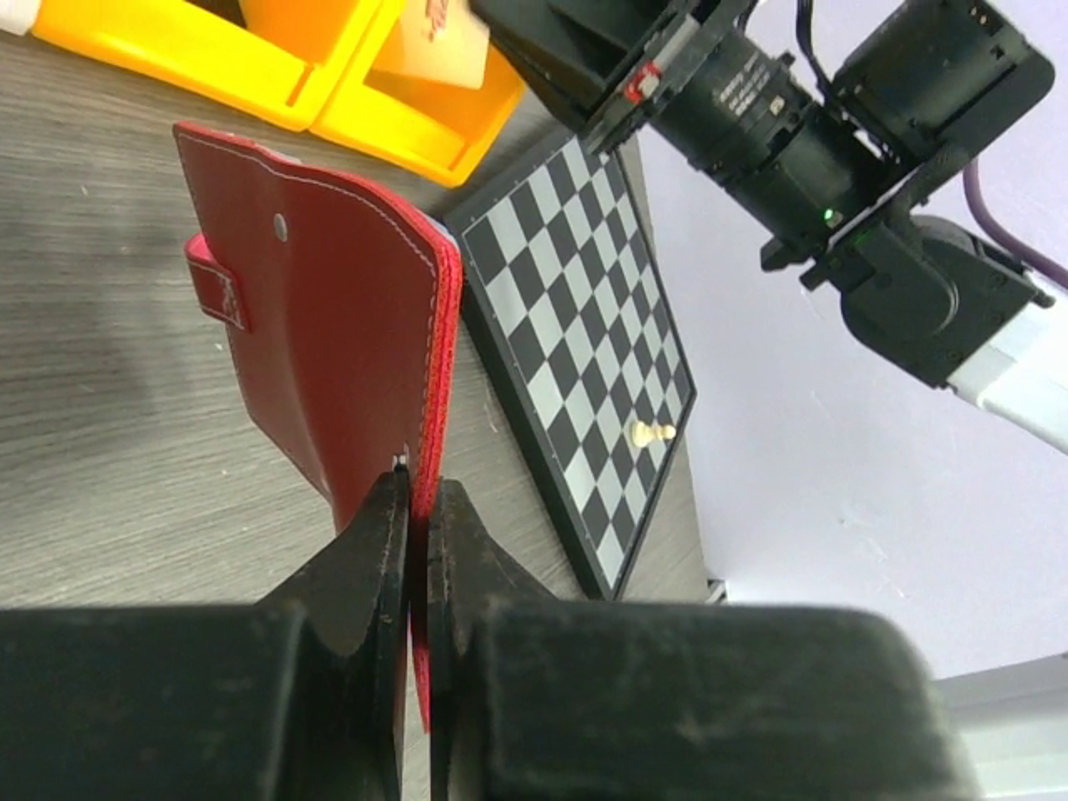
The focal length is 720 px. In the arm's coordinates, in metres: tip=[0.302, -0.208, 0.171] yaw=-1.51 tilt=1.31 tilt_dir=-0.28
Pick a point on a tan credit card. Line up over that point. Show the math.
Tan credit card: pixel (439, 40)
Spot straight below the gripper: (55, 534)
Error right in the image ≈ 0.105 m
Error up in the image ≈ 0.230 m
Image right, in the arm's axes = (cos(yaw), sin(yaw)) = (cos(-1.51), sin(-1.51)) = (0.061, -0.998)
Image up, in the arm's axes = (-sin(yaw), cos(yaw)) = (0.998, 0.061)
Move = error right * image right + error up * image up = 0.105 * (0.061, -0.998) + 0.230 * (0.998, 0.061) = (0.236, -0.091) m
Target = tip + move = (0.302, -0.208) + (0.236, -0.091) = (0.538, -0.299) m
Distance to move = sqrt(0.236^2 + (-0.091)^2) = 0.253 m
Lined up already (within 0.02 m)? 0.253 >= 0.02, so no
